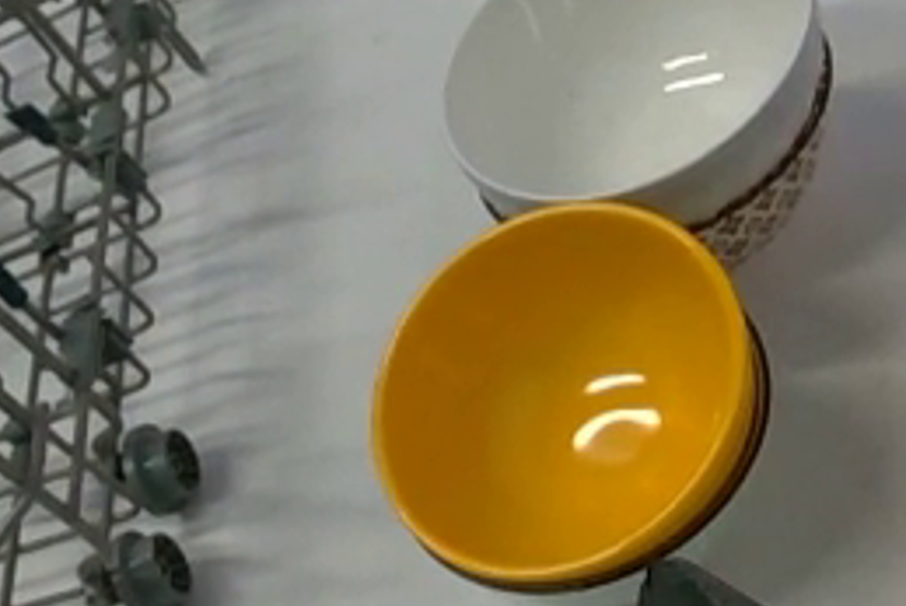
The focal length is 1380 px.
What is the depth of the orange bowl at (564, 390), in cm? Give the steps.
Actual size ≈ 11.1 cm
Edge pixels: (383, 490), (743, 309)
Size in the image = √((743 − 383)² + (490 − 309)²) = 403 px
Depth = focal length × actual size ÷ size in the image = 1380 × 11.1 ÷ 403 = 38.0 cm
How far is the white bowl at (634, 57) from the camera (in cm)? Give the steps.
Actual size ≈ 11.9 cm
Edge pixels: (465, 34), (826, 104)
Size in the image = √((826 − 465)² + (104 − 34)²) = 368 px
Depth = focal length × actual size ÷ size in the image = 1380 × 11.9 ÷ 368 = 44.6 cm
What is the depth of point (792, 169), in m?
0.406
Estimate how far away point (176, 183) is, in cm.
64.7
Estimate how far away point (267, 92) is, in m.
0.651
